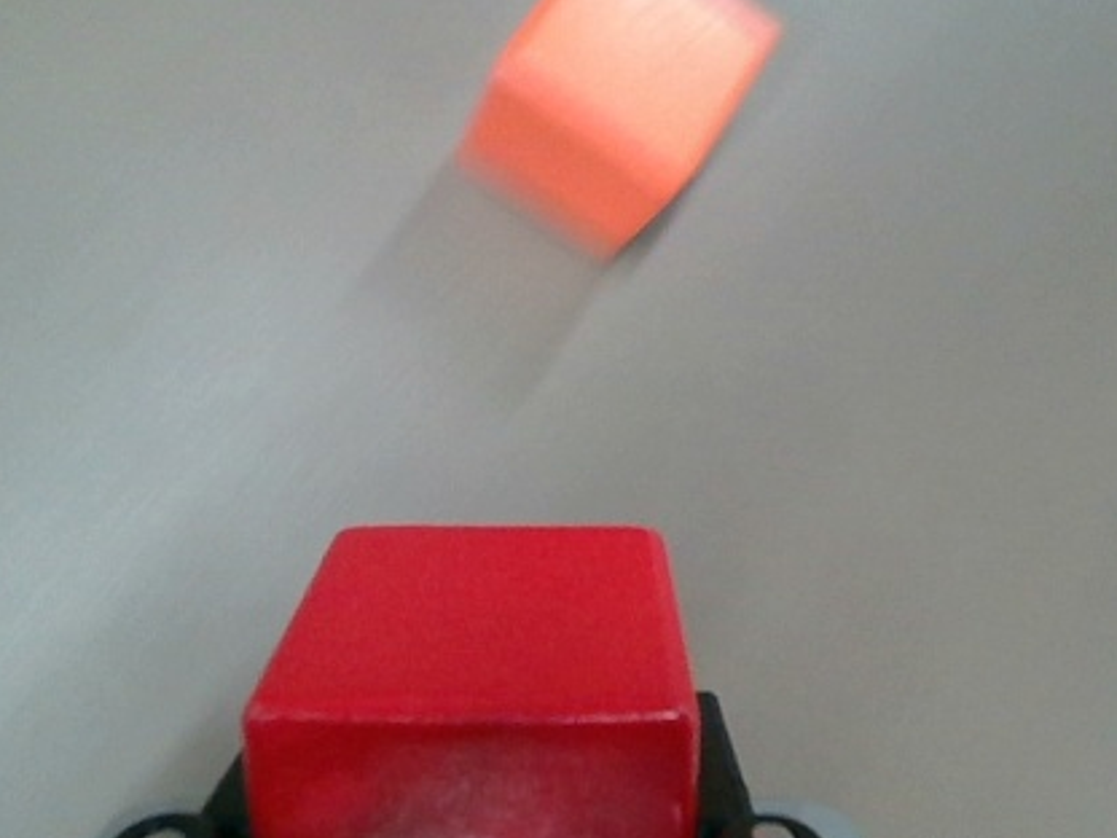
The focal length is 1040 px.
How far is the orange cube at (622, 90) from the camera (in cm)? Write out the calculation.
Real size ≈ 4.9 cm
Endpoints: (524, 22), (708, 151)
Size in the image = √((708 - 524)² + (151 - 22)²) = 225 px
Depth = focal length · real size / size in the image = 1040 · 4.9 / 225 = 22.6 cm
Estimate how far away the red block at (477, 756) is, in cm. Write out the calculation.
Real size ≈ 4.9 cm
Endpoints: (245, 756), (696, 756)
Size in the image = 696 - 245 = 451 px
Depth = focal length · real size / size in the image = 1040 · 4.9 / 451 = 11.3 cm
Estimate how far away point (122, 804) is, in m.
0.206
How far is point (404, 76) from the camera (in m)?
0.262
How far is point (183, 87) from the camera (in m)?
0.246
